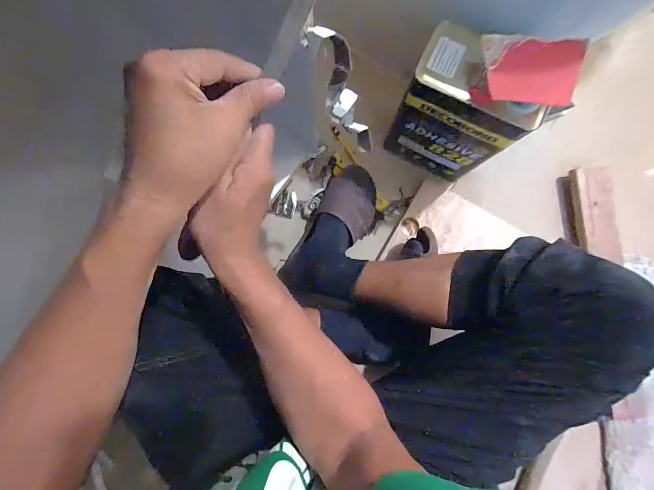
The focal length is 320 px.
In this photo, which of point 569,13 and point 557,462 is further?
point 557,462

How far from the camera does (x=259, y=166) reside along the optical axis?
0.261m

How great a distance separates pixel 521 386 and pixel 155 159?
1.338 feet

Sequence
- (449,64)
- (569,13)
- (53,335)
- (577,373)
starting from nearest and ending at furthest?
(53,335) < (577,373) < (449,64) < (569,13)

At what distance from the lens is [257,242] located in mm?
269

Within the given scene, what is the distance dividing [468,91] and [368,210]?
0.243m

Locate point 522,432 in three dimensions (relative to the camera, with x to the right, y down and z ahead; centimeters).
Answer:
(20.9, 20.1, 33.7)

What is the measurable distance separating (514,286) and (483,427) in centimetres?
16.7

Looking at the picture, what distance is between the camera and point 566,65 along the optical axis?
13.36 inches

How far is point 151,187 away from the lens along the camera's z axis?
0.202m

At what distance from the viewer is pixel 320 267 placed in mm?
534

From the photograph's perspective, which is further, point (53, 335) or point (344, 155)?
point (344, 155)

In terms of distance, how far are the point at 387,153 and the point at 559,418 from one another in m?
0.479

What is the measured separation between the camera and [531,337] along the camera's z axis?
1.119 ft

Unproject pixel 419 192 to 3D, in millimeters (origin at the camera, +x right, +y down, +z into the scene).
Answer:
(174, -100, 596)

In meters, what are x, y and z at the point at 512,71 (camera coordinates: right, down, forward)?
(0.205, -0.192, 0.349)

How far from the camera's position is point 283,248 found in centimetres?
60.4

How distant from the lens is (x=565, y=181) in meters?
0.596

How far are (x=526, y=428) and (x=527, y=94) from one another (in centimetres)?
36.0

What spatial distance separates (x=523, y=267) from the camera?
1.158ft

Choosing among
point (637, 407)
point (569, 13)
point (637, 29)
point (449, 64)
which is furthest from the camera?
point (637, 29)

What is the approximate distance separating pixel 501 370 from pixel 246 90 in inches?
15.21

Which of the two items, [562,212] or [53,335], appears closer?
[53,335]
